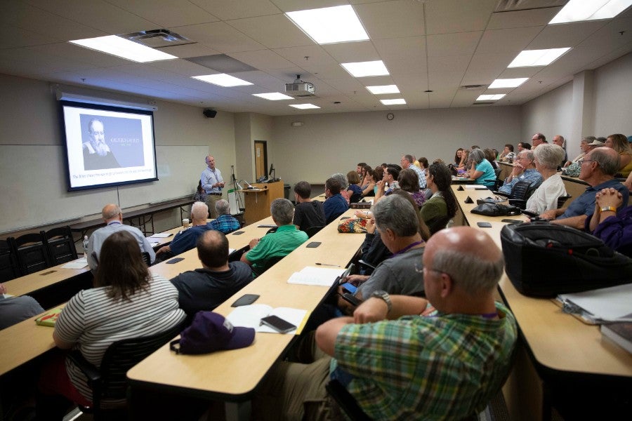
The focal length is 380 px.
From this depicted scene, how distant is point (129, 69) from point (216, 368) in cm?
505

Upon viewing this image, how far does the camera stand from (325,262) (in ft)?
9.26

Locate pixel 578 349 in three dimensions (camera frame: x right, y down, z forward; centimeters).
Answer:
(87, 46, 126)

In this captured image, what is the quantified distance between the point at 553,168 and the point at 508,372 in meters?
2.94

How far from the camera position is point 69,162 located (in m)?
6.11

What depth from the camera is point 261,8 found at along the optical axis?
10.3 feet

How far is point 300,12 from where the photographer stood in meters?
3.27

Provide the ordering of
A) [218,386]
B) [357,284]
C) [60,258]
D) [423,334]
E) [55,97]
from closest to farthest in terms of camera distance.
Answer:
[423,334] < [218,386] < [357,284] < [60,258] < [55,97]

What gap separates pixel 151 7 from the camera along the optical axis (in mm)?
3033

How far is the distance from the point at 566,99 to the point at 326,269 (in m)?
7.48

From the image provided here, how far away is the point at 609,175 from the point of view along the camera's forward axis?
2.61 meters

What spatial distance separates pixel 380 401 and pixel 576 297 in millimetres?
939

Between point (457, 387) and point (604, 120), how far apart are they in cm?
704

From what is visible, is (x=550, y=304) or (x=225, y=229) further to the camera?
(x=225, y=229)

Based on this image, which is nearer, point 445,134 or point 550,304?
point 550,304

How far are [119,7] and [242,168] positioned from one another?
8550 mm

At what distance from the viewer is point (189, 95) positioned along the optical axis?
25.1 feet

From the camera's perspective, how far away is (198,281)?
2240mm

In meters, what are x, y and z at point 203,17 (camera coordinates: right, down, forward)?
(-0.98, -1.69, 3.30)

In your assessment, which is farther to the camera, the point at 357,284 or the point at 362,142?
the point at 362,142

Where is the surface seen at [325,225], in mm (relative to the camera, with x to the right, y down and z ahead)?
(118, 189, 4723)

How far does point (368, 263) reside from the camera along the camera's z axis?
2627 mm

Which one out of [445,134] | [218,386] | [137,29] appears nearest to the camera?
[218,386]
